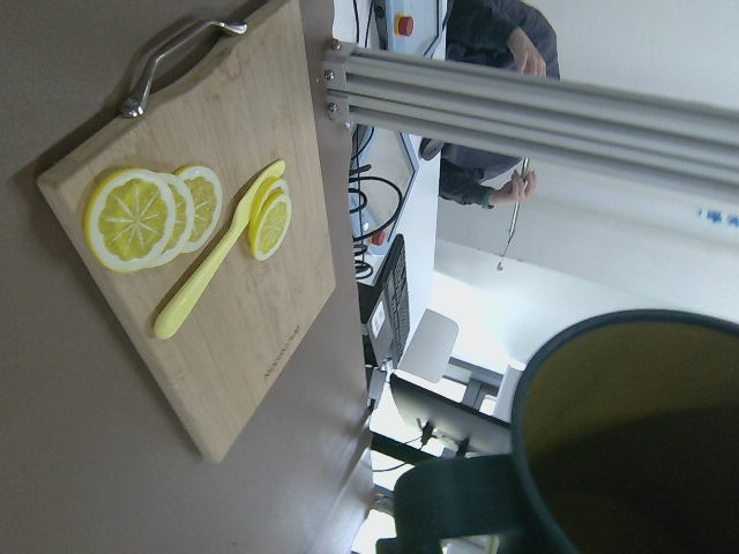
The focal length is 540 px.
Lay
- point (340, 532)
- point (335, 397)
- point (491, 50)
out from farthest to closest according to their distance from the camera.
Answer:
point (491, 50)
point (340, 532)
point (335, 397)

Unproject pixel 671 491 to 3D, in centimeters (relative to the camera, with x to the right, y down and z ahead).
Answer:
(9.5, 6.7, 16.9)

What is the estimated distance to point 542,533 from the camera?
0.109 metres

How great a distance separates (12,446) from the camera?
29.6cm

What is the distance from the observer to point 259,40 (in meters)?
0.372

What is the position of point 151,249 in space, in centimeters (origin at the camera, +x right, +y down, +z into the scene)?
(-12.9, -1.8, 31.7)

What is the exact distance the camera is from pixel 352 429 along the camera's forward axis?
98.5 cm

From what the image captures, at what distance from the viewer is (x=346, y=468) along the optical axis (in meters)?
1.032

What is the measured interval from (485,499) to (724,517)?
0.307 feet

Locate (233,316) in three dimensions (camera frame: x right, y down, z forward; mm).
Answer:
(-113, 30, 445)

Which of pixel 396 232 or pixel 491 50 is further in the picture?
pixel 491 50

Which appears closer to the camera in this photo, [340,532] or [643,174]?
[643,174]

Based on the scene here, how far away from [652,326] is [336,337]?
0.620 m

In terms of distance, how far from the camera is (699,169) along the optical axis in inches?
15.98

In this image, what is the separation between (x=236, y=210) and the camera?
0.397 metres

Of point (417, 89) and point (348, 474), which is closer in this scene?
point (417, 89)

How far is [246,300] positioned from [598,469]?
33.7 centimetres

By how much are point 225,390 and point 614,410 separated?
1.221 ft

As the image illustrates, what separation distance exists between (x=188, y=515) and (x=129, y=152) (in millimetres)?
362

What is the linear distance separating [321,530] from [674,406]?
963 millimetres

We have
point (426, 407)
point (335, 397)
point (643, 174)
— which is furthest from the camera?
point (426, 407)

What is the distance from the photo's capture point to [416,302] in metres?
1.644

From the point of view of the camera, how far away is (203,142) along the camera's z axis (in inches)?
13.69
